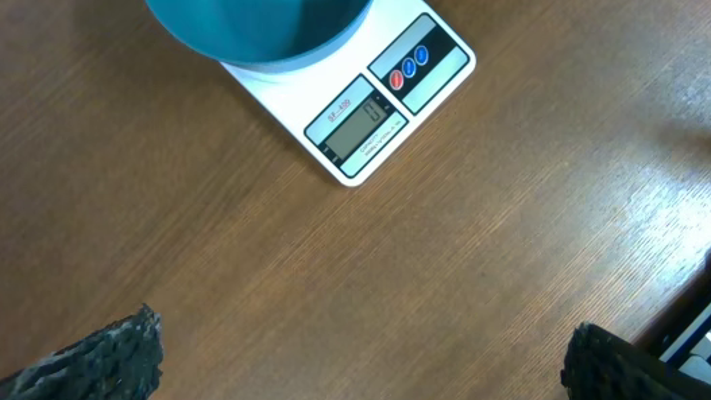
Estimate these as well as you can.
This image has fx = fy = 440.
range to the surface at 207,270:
0.370 metres.
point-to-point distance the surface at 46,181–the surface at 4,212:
0.044 metres.
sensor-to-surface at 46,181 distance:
0.383 metres.
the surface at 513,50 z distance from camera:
0.368 metres.
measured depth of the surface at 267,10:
0.341 metres.
